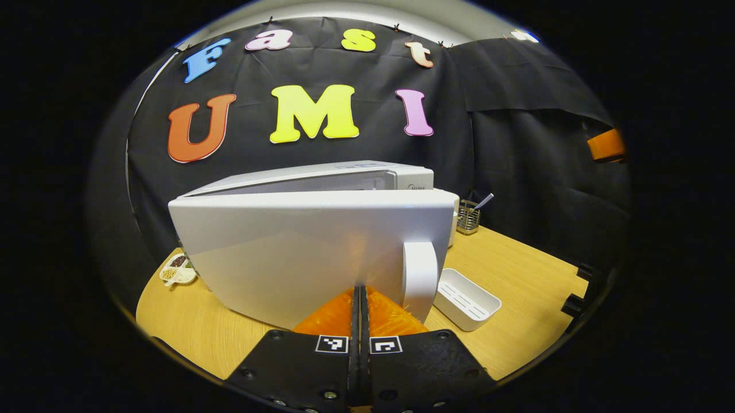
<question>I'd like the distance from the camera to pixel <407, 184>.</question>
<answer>The camera is 10.2 inches from pixel <407, 184>.</answer>
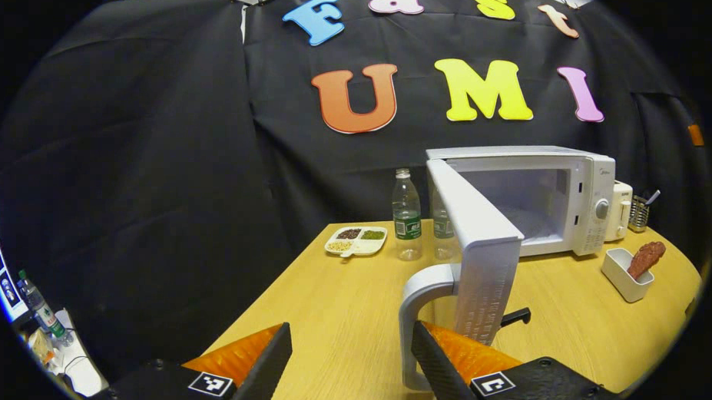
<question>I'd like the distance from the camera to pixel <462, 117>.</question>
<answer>The camera is 29.0 inches from pixel <462, 117>.</answer>
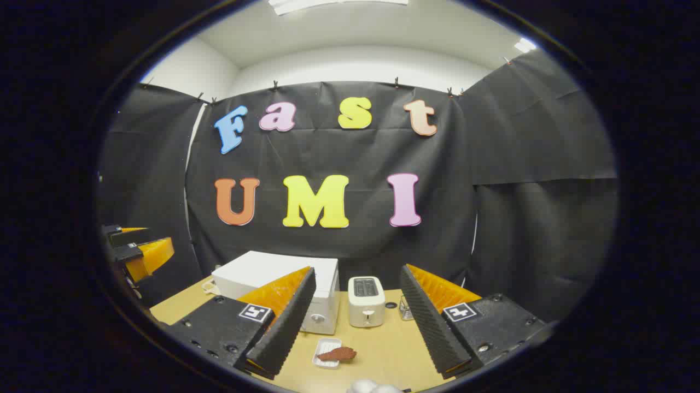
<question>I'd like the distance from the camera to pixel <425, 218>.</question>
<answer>The camera is 34.6 inches from pixel <425, 218>.</answer>
